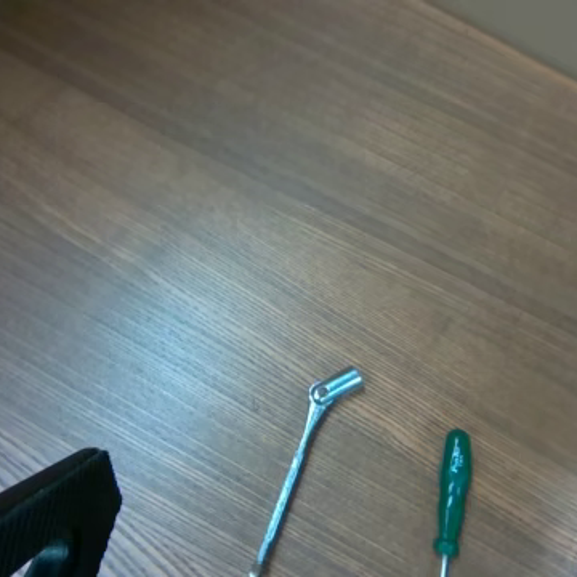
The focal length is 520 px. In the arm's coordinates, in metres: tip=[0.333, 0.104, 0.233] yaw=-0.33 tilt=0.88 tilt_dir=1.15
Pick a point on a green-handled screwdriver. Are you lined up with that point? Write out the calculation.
Green-handled screwdriver: at (455, 465)
Where the gripper would land if lowered vertically: (318, 505)
Offset right in the picture ~ 0.085 m
Offset up in the picture ~ 0.024 m
Picture right, in the arm's axes = (cos(yaw), sin(yaw)) = (cos(-0.33), sin(-0.33)) = (0.946, -0.324)
Picture up, in the arm's axes = (-sin(yaw), cos(yaw)) = (0.324, 0.946)
Move = offset right * picture right + offset up * picture up = 0.085 * (0.946, -0.324) + 0.024 * (0.324, 0.946) = (0.088, -0.005) m
Goal = tip + move = (0.333, 0.104) + (0.088, -0.005) = (0.421, 0.099) m
Length of the move = sqrt(0.088**2 + (-0.005)**2) = 0.088 m
Lined up (within 0.02 m)? 0.088 >= 0.02, so no
